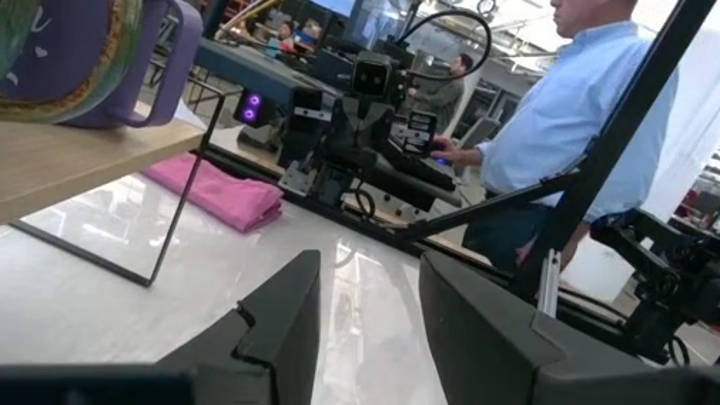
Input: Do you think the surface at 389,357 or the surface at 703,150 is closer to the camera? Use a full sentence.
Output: Comparing the surface at 389,357 with the surface at 703,150, the nearer to the camera is the surface at 389,357.
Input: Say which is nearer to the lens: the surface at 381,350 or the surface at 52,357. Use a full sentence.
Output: Depth-wise, of the surface at 381,350 and the surface at 52,357, the nearer is the surface at 52,357.
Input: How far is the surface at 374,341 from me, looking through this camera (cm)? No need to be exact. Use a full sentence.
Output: The camera sees the surface at 374,341 at a depth of 49 centimetres.
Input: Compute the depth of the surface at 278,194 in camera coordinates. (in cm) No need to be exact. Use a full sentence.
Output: The surface at 278,194 has a depth from the camera of 69 centimetres.
